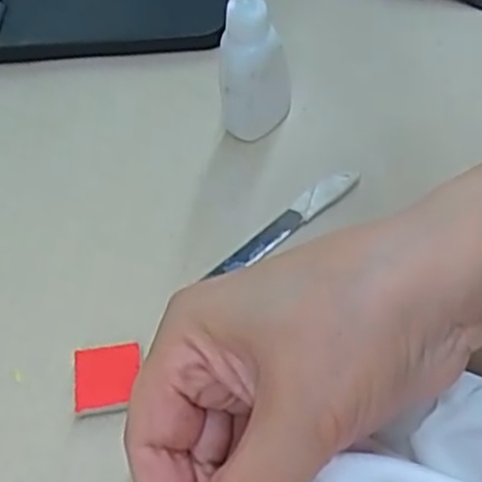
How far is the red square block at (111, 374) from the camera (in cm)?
26.0
